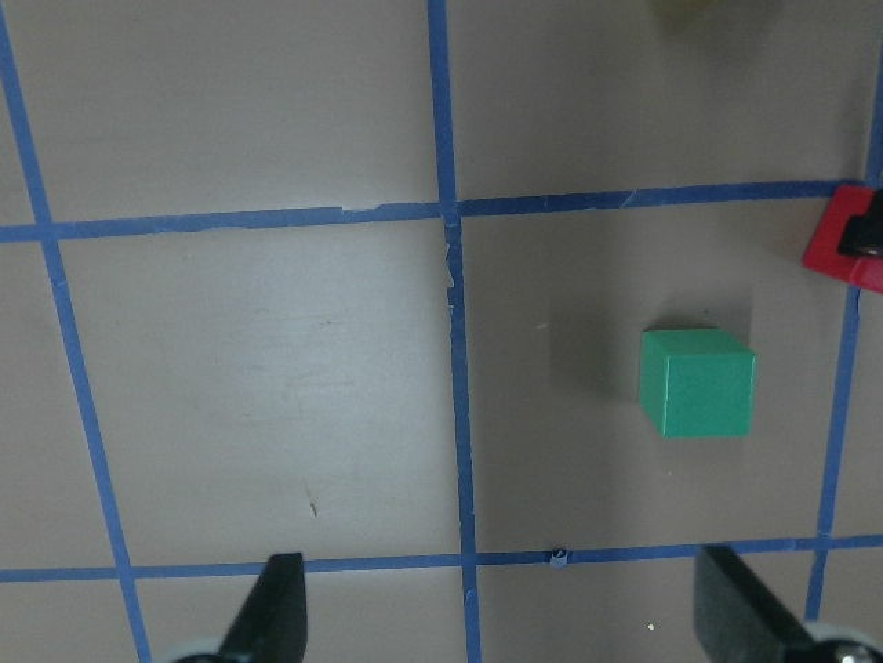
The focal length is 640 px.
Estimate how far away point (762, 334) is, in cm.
39.3
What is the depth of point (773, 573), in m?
0.443
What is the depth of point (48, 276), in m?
0.387
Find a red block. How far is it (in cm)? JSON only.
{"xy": [853, 200], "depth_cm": 34.7}
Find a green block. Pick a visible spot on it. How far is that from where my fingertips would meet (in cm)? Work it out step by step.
Where the fingertips would meet: pixel (494, 563), depth: about 16.0 cm
Green block: pixel (697, 372), depth: about 34.7 cm
Ahead = object depth - fingertip depth = 34.7 - 16.0 = 18.7 cm
Right of the fingertips: about 12.4 cm
Down from the fingertips: about -3.7 cm
Straight-line distance = sqrt(ahead^2 + right^2 + down^2) = sqrt(18.7^2 + 12.4^2 + (-3.7)^2) = 22.7 cm
